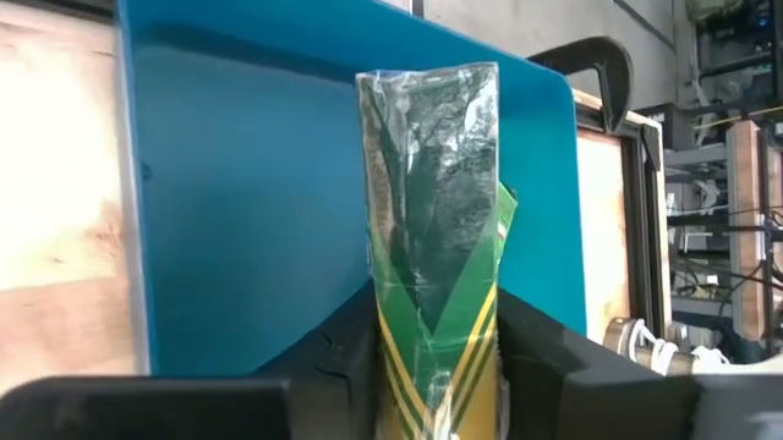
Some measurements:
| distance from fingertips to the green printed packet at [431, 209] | 4.5 cm |
